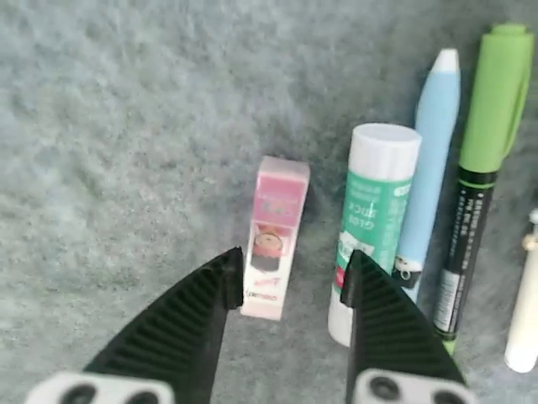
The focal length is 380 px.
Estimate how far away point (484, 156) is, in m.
0.118
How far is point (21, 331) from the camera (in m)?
0.173
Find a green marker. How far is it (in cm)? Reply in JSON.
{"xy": [479, 143], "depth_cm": 11.6}
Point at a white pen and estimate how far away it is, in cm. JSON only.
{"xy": [525, 320], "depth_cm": 15.1}
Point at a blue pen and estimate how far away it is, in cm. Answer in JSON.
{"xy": [424, 168], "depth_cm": 12.2}
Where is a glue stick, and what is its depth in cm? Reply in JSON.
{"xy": [370, 219], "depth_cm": 12.1}
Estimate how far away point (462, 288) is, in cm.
14.3
